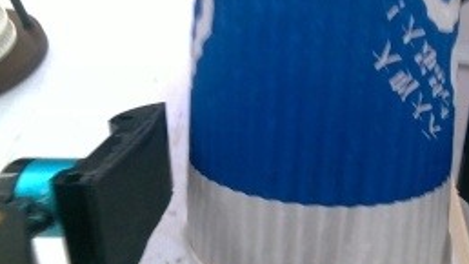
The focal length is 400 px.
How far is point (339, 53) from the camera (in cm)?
8.3
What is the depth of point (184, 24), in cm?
33.7
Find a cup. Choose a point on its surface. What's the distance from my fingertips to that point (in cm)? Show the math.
Where the fingertips would meet: pixel (313, 149), depth: about 11.4 cm
Cup: pixel (322, 115), depth: about 8.6 cm
Forward = object depth - fingertip depth = 8.6 - 11.4 = -2.8 cm
Right of the fingertips: about 0.0 cm
Down from the fingertips: about -0.9 cm
Straight-line distance = sqrt(forward^2 + right^2 + down^2) = sqrt((-2.8)^2 + 0.0^2 + (-0.9)^2) = 2.9 cm
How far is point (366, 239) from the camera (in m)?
0.090
